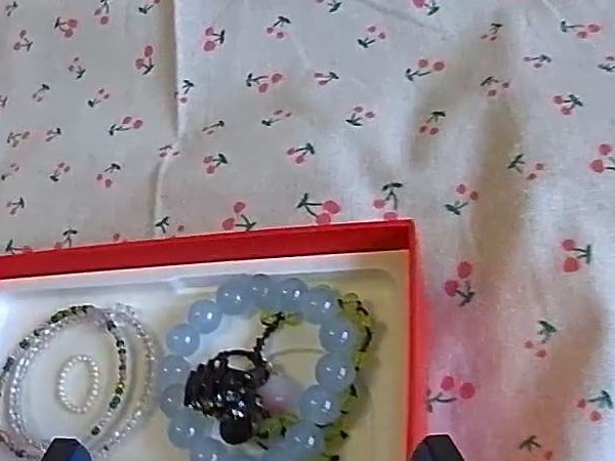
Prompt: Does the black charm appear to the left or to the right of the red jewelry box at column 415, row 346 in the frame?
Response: left

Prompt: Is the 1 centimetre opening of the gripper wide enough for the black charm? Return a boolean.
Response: false

